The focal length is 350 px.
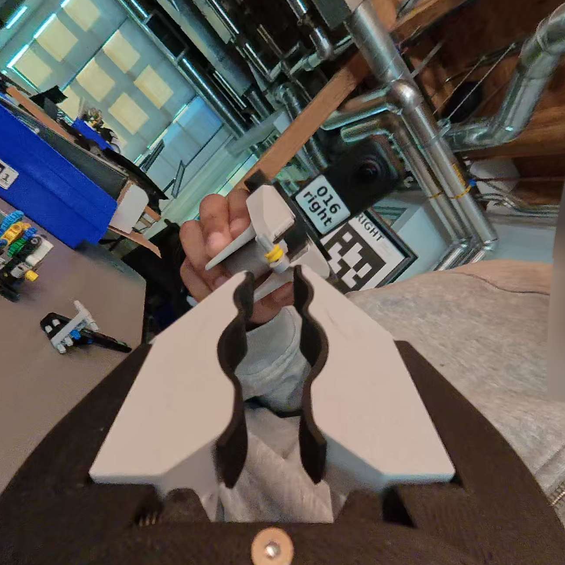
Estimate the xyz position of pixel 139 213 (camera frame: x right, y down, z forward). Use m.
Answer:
(-0.255, -0.117, 0.634)

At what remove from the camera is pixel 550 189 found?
3187mm

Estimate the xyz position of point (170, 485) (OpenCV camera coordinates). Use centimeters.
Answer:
(-2.0, 3.7, 6.0)

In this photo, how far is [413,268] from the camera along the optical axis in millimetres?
3516

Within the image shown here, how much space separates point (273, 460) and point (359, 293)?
21.5 cm

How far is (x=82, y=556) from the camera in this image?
4.7 centimetres

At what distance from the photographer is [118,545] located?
47 mm

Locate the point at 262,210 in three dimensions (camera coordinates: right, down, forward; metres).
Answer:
(-0.010, -0.034, 0.175)

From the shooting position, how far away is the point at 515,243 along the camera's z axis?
3.13 m

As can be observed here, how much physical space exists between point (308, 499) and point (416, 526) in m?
0.15

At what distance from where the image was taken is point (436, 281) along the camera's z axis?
33.6cm

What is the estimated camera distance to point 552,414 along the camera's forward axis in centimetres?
18.8

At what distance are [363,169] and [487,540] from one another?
257 mm

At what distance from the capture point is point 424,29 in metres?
2.66

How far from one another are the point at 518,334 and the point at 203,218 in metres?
0.24

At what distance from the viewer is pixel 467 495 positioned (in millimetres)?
59
